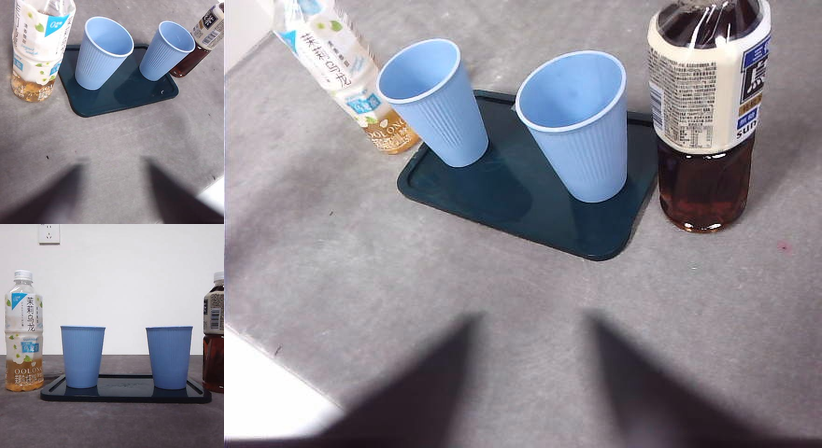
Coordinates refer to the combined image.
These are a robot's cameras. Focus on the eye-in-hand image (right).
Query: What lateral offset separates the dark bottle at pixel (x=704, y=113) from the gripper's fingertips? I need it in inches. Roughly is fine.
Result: Right: 4 in.
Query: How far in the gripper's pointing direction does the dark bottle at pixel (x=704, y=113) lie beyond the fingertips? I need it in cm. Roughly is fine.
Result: 14 cm.
